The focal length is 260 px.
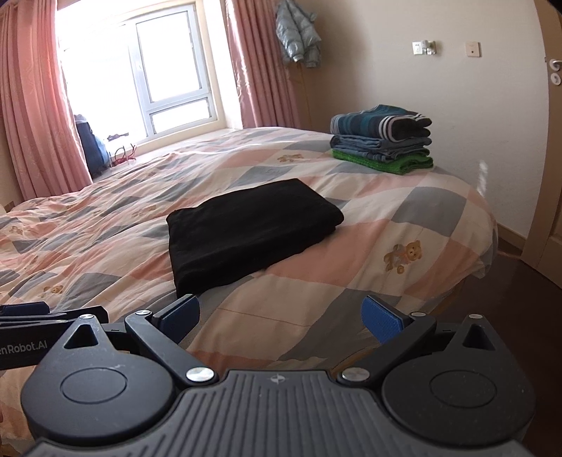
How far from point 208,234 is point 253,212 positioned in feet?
0.281

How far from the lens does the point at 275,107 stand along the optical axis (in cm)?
208.4

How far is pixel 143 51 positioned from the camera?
6.626 feet

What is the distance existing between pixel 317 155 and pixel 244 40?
66.61 inches

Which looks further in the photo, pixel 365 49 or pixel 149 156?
pixel 149 156

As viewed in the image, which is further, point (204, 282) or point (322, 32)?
point (322, 32)

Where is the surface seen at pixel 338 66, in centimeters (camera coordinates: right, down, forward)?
(48.3, -146.2, 181.0)

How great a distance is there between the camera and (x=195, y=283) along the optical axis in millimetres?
352

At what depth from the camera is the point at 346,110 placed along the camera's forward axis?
2.018 meters

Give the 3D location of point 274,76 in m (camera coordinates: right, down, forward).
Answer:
(-0.055, -1.417, 1.942)

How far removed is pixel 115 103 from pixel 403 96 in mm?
2745

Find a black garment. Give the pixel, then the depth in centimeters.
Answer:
(251, 229), 42.0 centimeters

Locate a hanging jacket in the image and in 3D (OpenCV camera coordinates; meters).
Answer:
[297,33], at (0.129, -1.616, 1.580)

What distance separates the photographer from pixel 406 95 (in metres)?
1.418

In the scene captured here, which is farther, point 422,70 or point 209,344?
point 422,70

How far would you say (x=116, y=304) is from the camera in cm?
33.7

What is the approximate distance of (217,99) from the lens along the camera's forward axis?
2.572 meters

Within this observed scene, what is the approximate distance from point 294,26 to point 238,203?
77.10 inches

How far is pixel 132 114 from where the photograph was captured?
2280 mm
